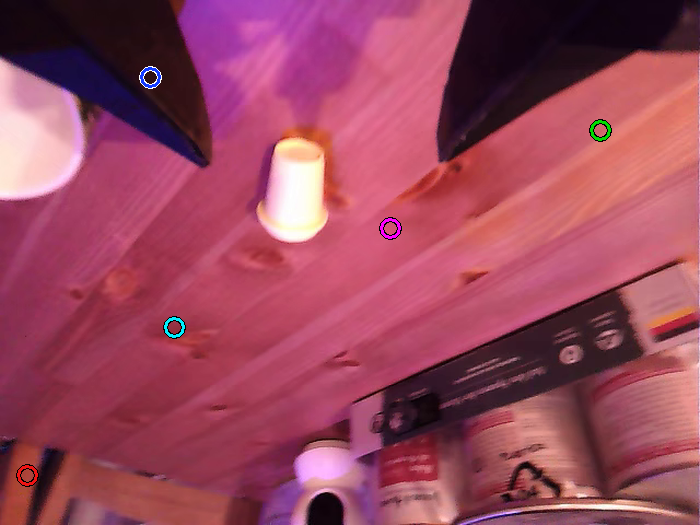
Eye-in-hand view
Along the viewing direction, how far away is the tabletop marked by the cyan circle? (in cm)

39.2 cm.

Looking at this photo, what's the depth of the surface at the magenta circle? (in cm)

30.0 cm.

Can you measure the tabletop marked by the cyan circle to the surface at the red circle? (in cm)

38.5 cm.

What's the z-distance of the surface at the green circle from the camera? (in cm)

24.3 cm.

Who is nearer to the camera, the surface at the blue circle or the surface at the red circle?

The surface at the blue circle.

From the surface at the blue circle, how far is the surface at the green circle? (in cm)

21.9 cm.

